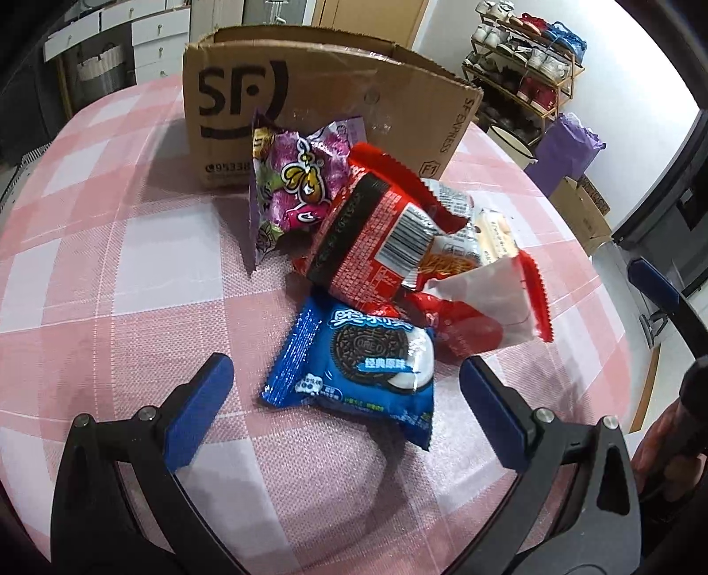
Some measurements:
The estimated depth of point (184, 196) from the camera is 198 mm.
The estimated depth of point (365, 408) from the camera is 123 mm.
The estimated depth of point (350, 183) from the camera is 141 mm.
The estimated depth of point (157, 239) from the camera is 171 mm.
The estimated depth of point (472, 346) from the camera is 150 mm.
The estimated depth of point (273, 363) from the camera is 148 mm.
